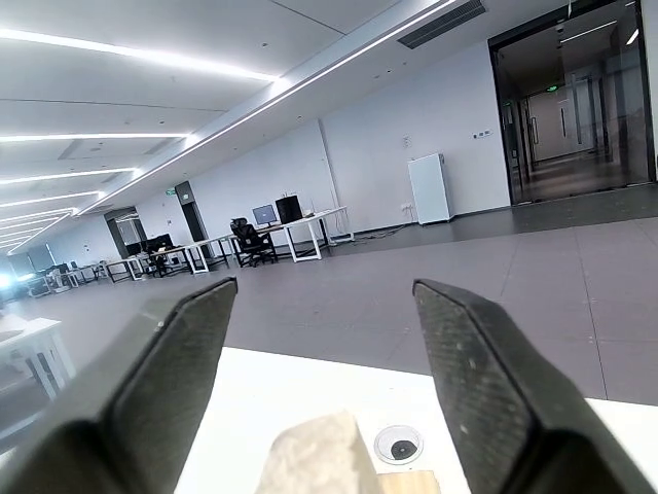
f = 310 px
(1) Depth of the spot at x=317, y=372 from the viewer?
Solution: ~55.0cm
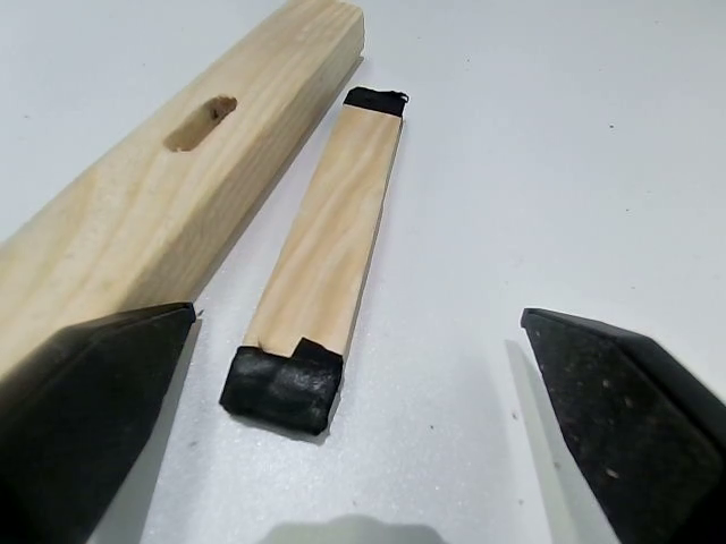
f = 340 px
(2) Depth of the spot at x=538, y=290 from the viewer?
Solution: ~12.2cm
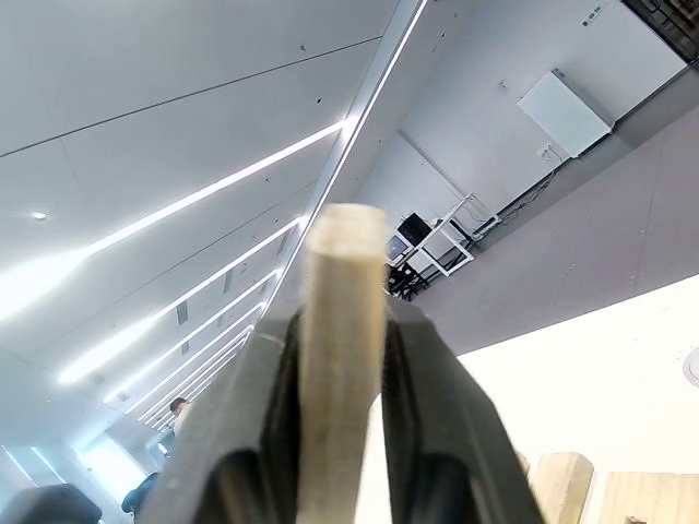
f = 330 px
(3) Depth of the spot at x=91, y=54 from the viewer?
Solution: ~158.2cm
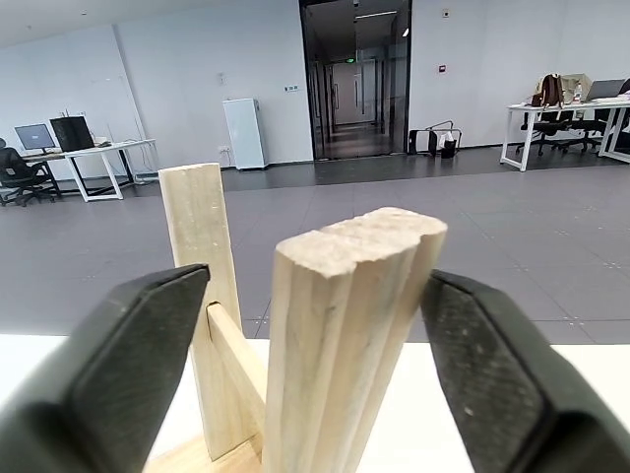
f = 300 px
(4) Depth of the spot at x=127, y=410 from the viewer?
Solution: ~6.1cm
